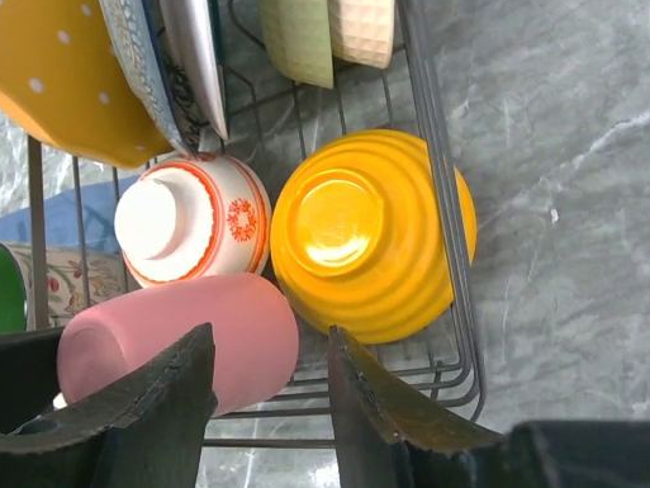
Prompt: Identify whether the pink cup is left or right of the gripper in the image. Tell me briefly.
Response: I'd say left.

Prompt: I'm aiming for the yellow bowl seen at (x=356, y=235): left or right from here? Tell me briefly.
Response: That's right.

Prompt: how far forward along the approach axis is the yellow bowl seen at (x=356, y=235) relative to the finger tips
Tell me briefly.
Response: Approximately 9.6 centimeters.

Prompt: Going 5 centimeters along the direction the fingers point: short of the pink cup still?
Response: No.

